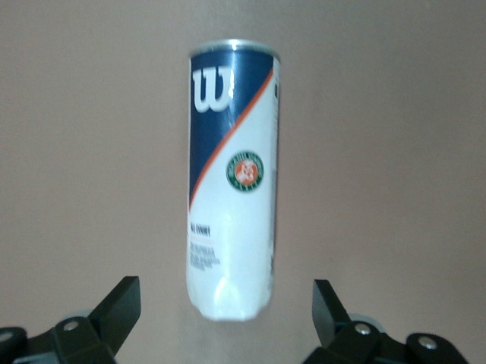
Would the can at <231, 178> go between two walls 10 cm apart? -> Yes.
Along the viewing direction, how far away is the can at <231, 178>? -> 21.5 cm.
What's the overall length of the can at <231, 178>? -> 21.1 cm.
